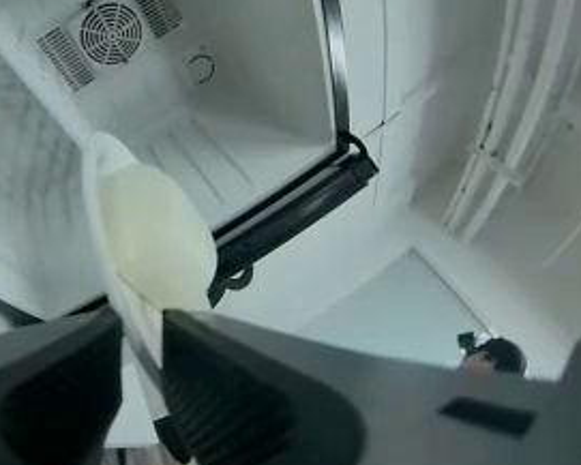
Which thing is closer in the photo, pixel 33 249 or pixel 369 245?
pixel 33 249

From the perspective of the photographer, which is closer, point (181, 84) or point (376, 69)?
point (181, 84)

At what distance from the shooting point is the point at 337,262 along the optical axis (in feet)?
9.471

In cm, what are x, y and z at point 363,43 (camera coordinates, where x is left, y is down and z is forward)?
(-35.8, -76.0, 130.2)

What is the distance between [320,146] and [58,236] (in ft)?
1.205

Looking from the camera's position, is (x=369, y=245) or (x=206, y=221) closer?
(x=206, y=221)

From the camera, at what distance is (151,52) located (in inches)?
14.05

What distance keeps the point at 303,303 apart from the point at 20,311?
2645mm

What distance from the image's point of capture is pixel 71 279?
13.33 inches

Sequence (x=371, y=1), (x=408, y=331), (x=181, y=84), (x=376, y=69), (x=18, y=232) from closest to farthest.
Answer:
(x=18, y=232)
(x=181, y=84)
(x=371, y=1)
(x=376, y=69)
(x=408, y=331)

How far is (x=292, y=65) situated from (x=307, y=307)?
2581mm

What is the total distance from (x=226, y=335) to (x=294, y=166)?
1.035 feet

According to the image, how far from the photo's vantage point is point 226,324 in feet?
0.337

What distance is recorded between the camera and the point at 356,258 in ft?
9.584

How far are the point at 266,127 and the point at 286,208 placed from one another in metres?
0.118

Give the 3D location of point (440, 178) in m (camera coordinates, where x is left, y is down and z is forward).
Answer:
(-1.417, -0.442, 3.194)

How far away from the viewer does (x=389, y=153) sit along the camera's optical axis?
2.147m

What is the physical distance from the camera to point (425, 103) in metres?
2.072

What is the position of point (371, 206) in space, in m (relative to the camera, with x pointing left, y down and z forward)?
(-0.595, -0.175, 2.540)

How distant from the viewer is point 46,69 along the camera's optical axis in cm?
23.6

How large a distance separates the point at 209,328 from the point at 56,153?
1.382 ft

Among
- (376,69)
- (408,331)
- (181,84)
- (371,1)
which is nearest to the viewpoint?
(181,84)

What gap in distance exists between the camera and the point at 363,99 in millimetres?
1563
